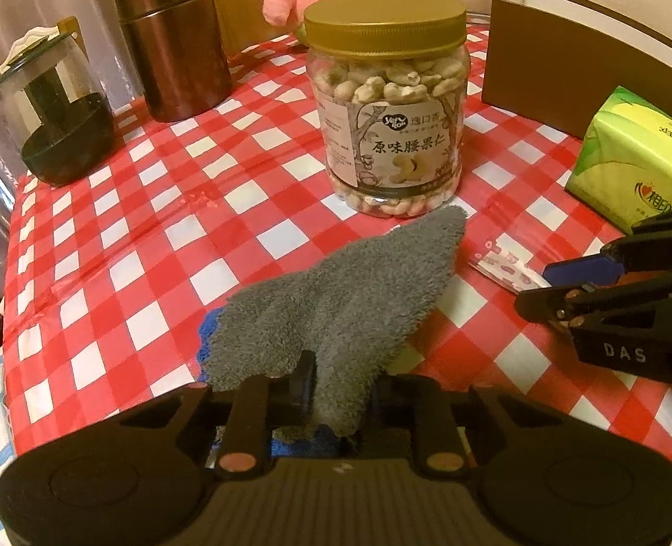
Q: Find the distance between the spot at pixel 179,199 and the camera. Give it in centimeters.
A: Roughly 27.2 cm from the viewpoint.
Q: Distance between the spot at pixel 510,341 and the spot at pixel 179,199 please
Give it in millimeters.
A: I'd say 266 mm.
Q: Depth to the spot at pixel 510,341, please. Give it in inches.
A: Looks like 7.1 in.
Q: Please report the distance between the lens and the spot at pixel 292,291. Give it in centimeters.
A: Somewhere near 15.9 cm.
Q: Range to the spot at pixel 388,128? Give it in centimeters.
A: Approximately 18.1 cm.
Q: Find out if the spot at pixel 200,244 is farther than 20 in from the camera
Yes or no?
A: no
